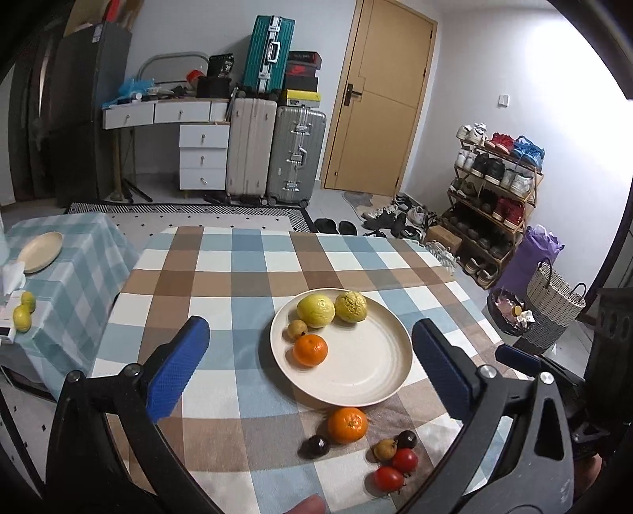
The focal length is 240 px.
I'm about to grab the orange. How wide is it in centimetres? Answer in JSON.
Answer:
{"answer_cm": 4.3}
What is the true 3D distance from the small brown fruit @ (297,328) to the cream plate @ (368,380) in centimetres? Answer in JSON.
Answer:
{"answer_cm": 11.7}
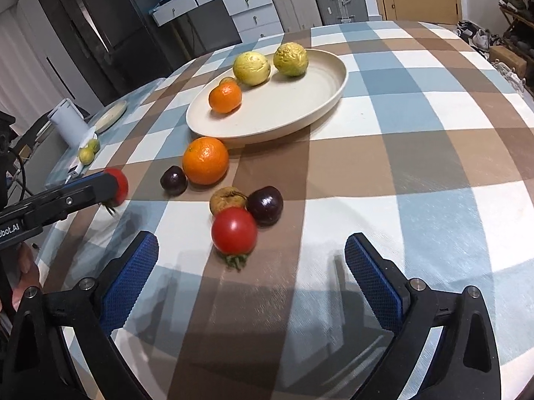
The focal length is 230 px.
I'm about to grab the mandarin. How wide is it in centimetres? Answer in JSON.
Answer:
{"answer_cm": 4.2}
What is the true 3D distance from the cream plate @ (308,114) to the dark plum @ (265,205) in centimetres? Answer in JSON.
Answer:
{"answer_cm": 8.6}
